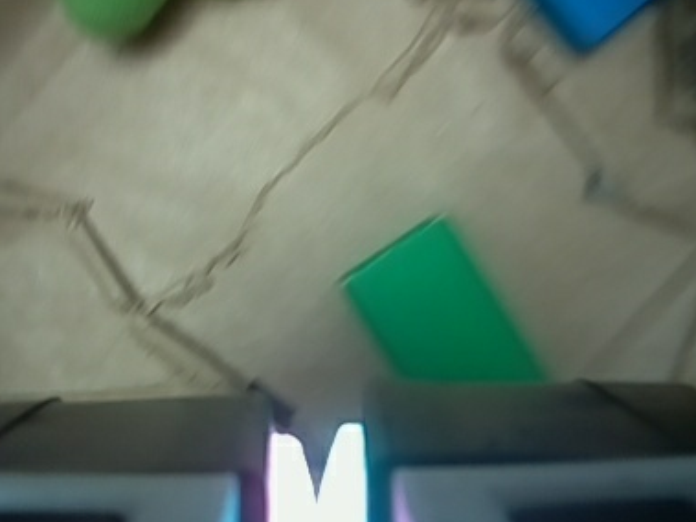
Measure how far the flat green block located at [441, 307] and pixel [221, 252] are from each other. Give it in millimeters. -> About 57 millimeters.
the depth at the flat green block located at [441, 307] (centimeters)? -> About 15.0 centimeters.
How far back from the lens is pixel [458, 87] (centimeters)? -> About 15.7 centimeters.
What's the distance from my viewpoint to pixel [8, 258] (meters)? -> About 0.152 meters.
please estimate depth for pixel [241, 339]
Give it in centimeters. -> About 15.9 centimeters.
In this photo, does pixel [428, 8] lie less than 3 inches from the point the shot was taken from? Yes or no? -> No.
